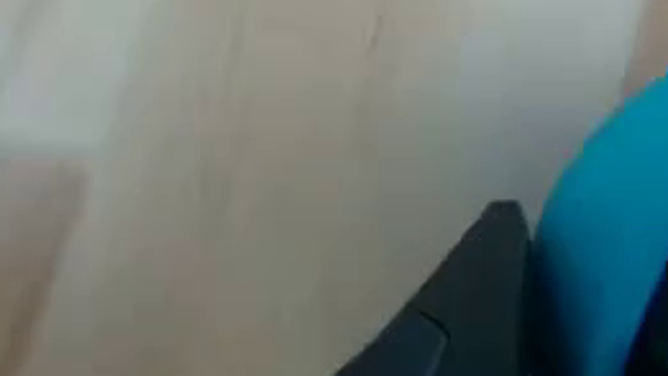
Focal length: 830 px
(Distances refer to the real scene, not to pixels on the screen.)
Query: Judging from the image, how far is the point at <203, 131> from the point at <559, 44>?
Result: That's roughly 2.4 inches.
Query: Judging from the image, how far is the point at <200, 321> from the point at <98, 280>?
Result: That's roughly 0.6 inches.
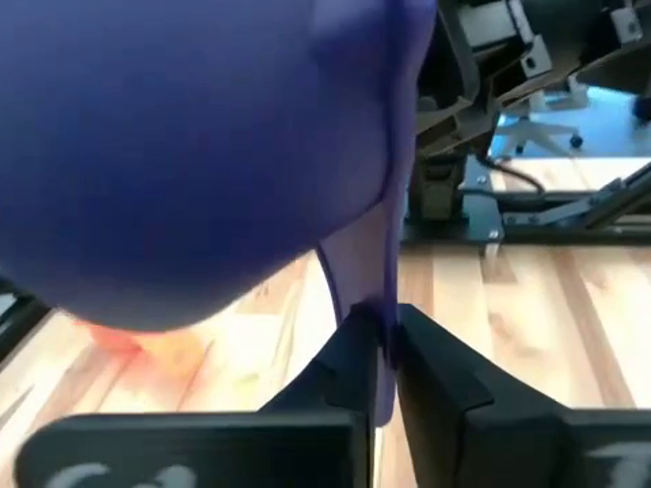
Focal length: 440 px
Query: Judging from the image, how far is the point at <471, 216> from the point at <606, 232>?
Result: That's roughly 5.3 inches.
Query: Judging from the image, how far is the point at <535, 278> from the point at <650, 469>?
Result: That's roughly 16.1 inches.
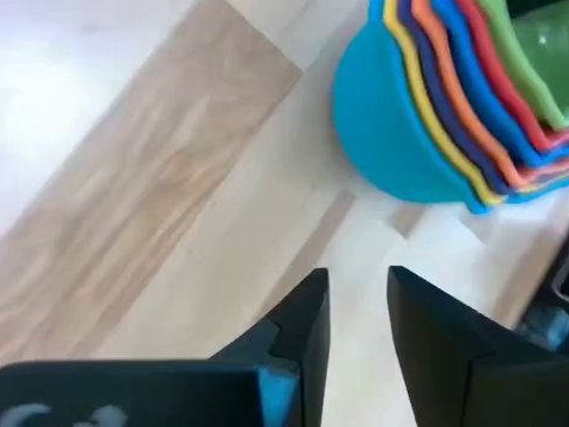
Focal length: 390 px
Query: Judging from the image, how far is the point at <203, 136> from the point at <314, 185>?
Result: That's roughly 1.9 inches.
Query: Judging from the image, how far is the point at <116, 259> from the point at <148, 174>?
Result: That's roughly 1.2 inches.
